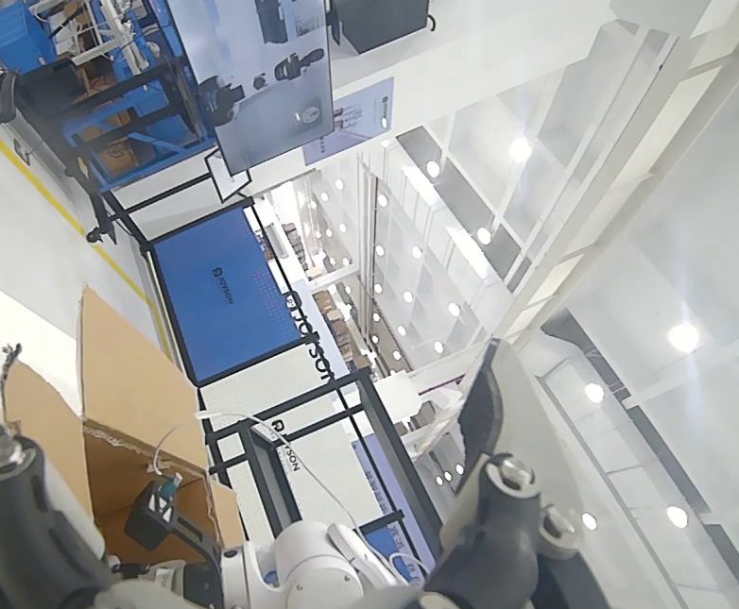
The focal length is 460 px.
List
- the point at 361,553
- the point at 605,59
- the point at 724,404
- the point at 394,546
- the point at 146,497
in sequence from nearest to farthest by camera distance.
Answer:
the point at 146,497 → the point at 361,553 → the point at 394,546 → the point at 605,59 → the point at 724,404

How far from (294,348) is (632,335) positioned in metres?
7.672

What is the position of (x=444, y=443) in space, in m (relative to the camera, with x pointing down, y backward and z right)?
(2.328, -7.885, 1.246)

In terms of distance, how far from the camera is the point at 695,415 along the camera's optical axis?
28.491ft

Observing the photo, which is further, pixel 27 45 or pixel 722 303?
pixel 722 303

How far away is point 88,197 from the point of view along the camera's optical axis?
2.963 metres

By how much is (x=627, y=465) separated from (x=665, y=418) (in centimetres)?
108.1

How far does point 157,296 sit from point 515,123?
20.270 feet

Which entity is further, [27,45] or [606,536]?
[606,536]

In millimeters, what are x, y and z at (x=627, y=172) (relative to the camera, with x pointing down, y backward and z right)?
(-1764, -6834, 3418)

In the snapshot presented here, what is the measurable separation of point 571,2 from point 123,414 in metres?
5.105

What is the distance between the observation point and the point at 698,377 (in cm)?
846.6

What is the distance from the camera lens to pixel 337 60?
12.348 feet

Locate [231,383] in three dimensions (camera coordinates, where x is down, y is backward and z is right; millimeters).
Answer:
(626, -3436, -1077)

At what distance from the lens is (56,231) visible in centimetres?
223.1

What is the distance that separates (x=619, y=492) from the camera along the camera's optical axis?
9.282m

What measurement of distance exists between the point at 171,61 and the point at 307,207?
504.3 cm

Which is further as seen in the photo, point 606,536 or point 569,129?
point 606,536

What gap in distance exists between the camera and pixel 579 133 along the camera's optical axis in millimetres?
7394

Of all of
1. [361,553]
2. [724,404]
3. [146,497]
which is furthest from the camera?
[724,404]

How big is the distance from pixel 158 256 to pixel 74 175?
51.42 inches

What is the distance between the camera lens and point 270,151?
3.128 meters

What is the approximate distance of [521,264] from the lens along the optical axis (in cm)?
874.1
